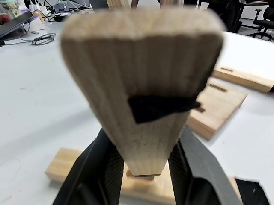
depth reading for the short crossbar located at column 141, row 85: 4 cm
the spot at column 44, row 140 depth estimate: 20 cm
deeper of the spot at column 257, row 150 and the spot at column 136, row 145: the spot at column 257, row 150
the spot at column 4, row 159 z-depth: 17 cm
measured depth of the spot at column 8, row 7: 71 cm
the spot at column 37, row 109 distance from lens: 25 cm
measured distance the spot at column 4, row 159 to the short crossbar located at column 141, row 85: 24 cm
the spot at column 29, row 40 depth: 56 cm
